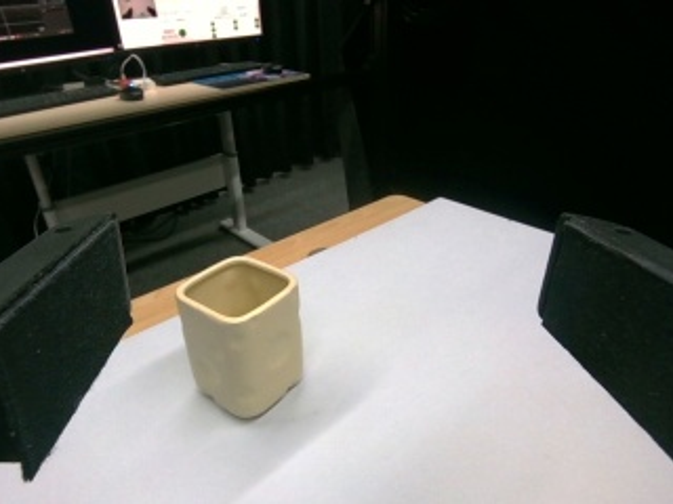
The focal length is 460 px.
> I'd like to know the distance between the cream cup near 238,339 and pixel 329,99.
2.71 m
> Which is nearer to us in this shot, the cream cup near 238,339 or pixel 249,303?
the cream cup near 238,339
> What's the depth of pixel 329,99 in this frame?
2.84 m
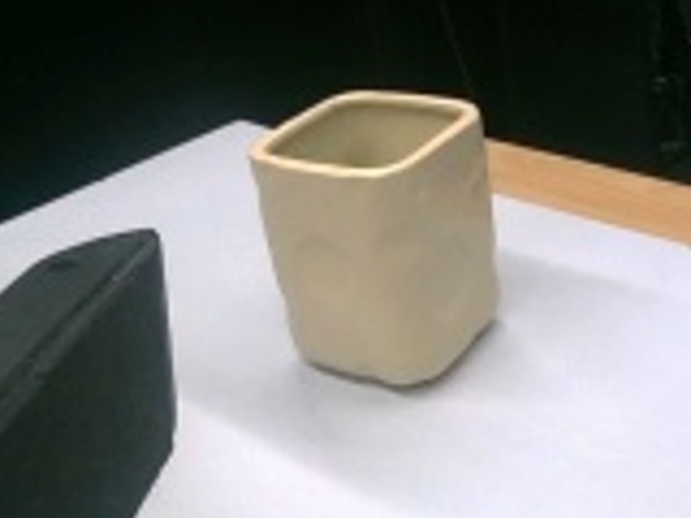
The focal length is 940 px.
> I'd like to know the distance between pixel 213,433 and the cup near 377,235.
0.12 m
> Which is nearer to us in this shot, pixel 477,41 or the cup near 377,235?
the cup near 377,235
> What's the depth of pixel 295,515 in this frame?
0.36 m
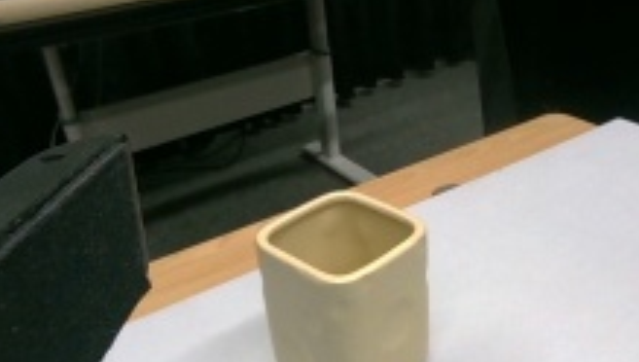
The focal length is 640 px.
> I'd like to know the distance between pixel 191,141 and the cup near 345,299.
2.08 m
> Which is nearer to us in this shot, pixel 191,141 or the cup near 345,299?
the cup near 345,299
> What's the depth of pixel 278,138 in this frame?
2.43 m
